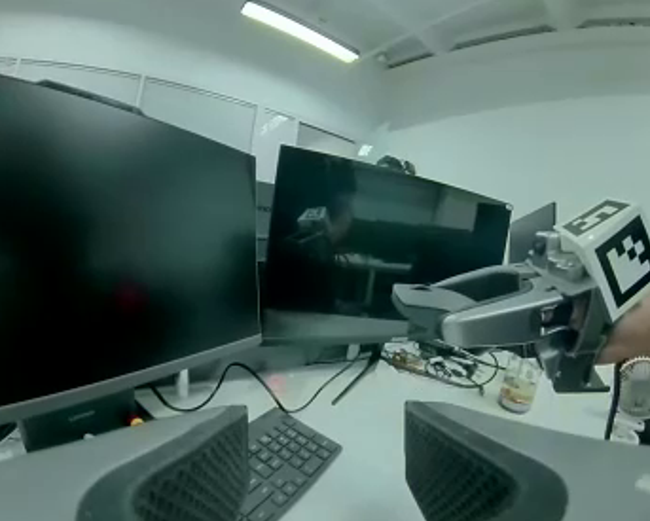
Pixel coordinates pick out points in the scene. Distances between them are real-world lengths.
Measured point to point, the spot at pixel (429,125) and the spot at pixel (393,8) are 141 cm apart.
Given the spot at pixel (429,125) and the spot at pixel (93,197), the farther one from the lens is the spot at pixel (429,125).
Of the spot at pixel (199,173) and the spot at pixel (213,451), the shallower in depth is the spot at pixel (213,451).
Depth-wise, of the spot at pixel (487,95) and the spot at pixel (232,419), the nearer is the spot at pixel (232,419).
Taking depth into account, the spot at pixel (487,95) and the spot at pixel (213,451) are 365 cm apart.
